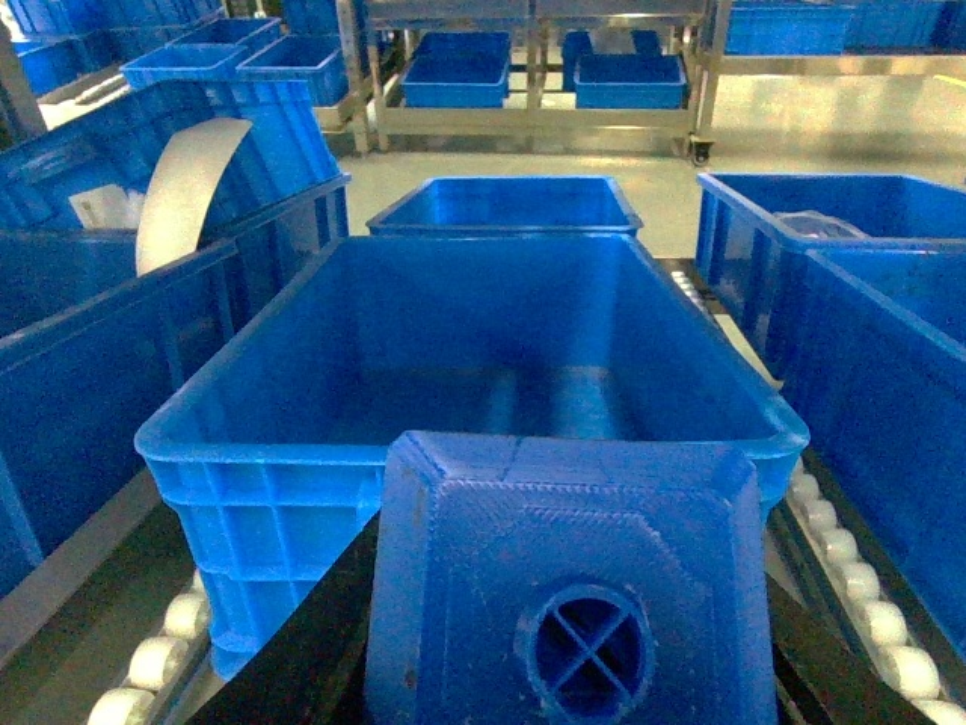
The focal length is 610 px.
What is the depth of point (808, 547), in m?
0.48
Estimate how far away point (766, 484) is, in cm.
29.6
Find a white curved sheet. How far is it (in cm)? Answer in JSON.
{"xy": [181, 189], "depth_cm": 62.2}
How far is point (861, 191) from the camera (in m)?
1.00
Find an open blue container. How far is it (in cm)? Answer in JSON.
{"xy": [257, 455], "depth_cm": 26.9}
